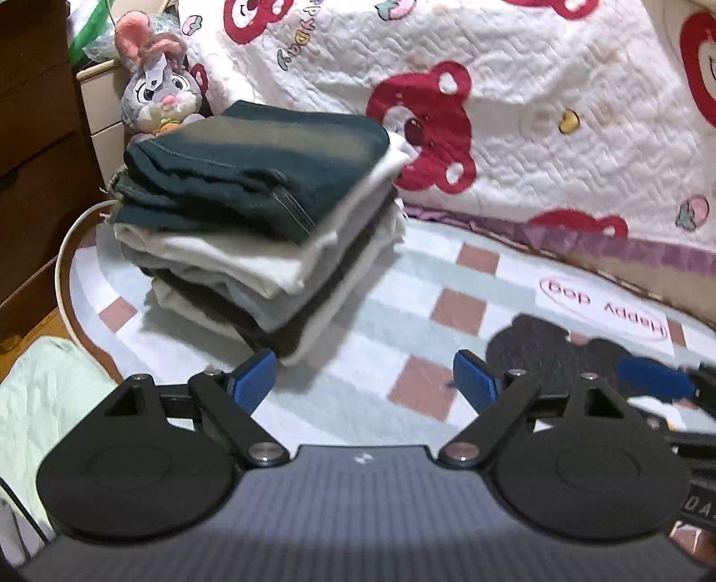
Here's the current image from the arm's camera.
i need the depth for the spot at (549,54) 367 mm
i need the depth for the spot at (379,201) 433 mm
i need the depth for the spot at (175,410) 83 mm
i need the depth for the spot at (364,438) 313 mm
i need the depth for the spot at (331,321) 430 mm
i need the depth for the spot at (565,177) 462 mm
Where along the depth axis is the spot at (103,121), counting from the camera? 555 mm
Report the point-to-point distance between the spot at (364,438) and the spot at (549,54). 587 mm
